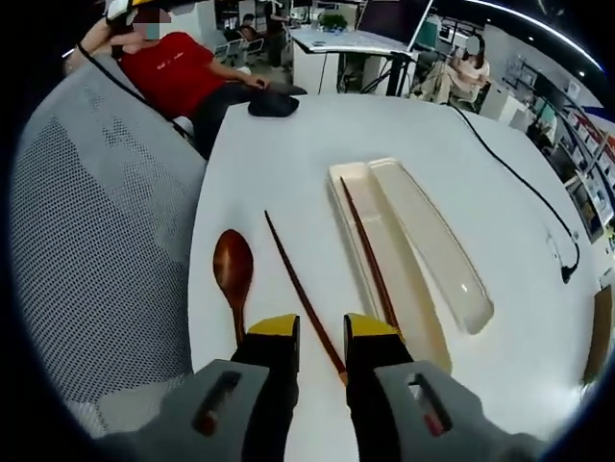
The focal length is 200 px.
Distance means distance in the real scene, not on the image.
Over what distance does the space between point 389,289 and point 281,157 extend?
210 millimetres

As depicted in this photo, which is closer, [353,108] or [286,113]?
[286,113]

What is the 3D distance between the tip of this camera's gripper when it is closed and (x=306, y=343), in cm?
4.9

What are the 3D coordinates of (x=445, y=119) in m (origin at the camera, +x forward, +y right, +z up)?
(0.367, 0.304, 0.250)

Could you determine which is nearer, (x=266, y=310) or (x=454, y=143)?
(x=266, y=310)

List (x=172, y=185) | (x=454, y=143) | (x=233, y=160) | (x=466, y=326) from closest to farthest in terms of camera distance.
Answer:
(x=466, y=326) < (x=172, y=185) < (x=233, y=160) < (x=454, y=143)

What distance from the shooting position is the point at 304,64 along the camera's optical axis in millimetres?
1443

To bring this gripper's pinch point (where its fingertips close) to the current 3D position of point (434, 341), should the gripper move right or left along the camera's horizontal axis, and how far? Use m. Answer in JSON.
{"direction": "right", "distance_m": 0.089}

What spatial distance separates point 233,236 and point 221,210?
0.184ft

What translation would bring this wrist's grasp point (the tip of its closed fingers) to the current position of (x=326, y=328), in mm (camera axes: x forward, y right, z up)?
(24, -4, -31)

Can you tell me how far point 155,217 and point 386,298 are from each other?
0.247 meters

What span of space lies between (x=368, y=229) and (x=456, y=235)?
11.4cm

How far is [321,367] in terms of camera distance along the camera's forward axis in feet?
0.440

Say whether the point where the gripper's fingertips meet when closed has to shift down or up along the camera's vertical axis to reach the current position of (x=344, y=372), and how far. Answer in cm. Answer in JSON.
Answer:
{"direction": "down", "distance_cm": 6.4}

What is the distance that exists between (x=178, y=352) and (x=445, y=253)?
305 mm

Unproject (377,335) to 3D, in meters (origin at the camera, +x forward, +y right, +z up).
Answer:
(0.082, 0.028, -0.052)

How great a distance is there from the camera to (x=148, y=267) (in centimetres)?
14.8

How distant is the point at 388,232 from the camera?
0.649 ft

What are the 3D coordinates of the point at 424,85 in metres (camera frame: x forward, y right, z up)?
(1.403, 1.016, 1.331)

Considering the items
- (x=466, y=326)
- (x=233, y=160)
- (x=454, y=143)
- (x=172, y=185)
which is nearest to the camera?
(x=466, y=326)

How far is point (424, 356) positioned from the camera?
12.9cm

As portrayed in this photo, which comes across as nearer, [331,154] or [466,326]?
[466,326]

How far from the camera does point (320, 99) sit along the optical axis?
14.54 inches

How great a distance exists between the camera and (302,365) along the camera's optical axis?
0.441ft

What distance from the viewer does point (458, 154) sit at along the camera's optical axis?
0.290 metres

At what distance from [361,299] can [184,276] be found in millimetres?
192

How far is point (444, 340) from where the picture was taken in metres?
0.125
